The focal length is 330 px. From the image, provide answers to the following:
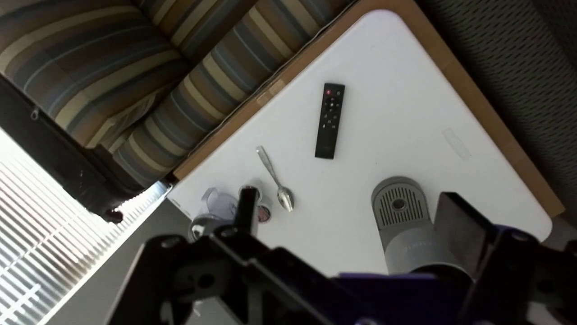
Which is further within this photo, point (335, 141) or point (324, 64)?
point (335, 141)

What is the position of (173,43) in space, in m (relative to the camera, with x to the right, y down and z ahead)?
(-0.307, -0.323, 0.887)

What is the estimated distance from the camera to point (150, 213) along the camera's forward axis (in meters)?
1.272

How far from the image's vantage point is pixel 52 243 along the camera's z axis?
3.172 ft

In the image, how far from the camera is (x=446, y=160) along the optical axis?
67.2 cm

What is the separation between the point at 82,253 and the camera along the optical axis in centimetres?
102.6

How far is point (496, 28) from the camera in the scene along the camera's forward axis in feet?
2.052

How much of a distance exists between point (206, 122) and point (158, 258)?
0.675 metres

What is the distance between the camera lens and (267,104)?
0.674 m

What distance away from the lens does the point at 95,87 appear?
0.626 metres

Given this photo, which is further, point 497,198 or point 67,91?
point 497,198

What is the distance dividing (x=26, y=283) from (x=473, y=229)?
1.094 meters

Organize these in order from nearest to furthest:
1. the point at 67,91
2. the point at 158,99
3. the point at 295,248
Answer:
the point at 67,91 < the point at 158,99 < the point at 295,248

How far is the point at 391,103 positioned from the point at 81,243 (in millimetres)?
1005

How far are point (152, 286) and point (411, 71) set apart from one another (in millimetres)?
623

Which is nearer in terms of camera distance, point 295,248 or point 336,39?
point 336,39

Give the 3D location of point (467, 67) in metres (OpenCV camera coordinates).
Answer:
(0.367, -0.197, 0.677)

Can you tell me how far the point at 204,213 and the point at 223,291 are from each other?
586 mm

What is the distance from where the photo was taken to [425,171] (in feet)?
2.255

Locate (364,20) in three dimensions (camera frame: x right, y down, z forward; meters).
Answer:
(0.138, -0.258, 0.596)

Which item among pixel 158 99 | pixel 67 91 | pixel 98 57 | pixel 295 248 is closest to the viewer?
pixel 67 91

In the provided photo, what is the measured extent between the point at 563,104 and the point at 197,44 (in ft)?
2.758

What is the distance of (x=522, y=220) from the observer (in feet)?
2.323
